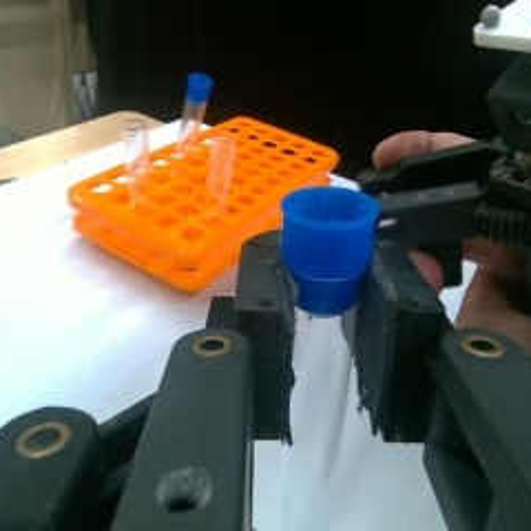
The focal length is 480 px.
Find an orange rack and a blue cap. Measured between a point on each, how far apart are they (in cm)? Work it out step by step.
Orange rack: pixel (175, 240), depth ≈ 32.2 cm
Blue cap: pixel (317, 246), depth ≈ 9.0 cm
Offset across the image ≈ 7.2 cm
Depth offset = 32.2 − 9.0 = 23.2 cm
Straight-line distance = √(offset across the image² + depth offset²) = √(7.2² + 23.2²) = 24.3 cm
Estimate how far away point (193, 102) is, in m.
0.350
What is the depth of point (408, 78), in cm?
95.6
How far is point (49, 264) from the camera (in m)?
0.355
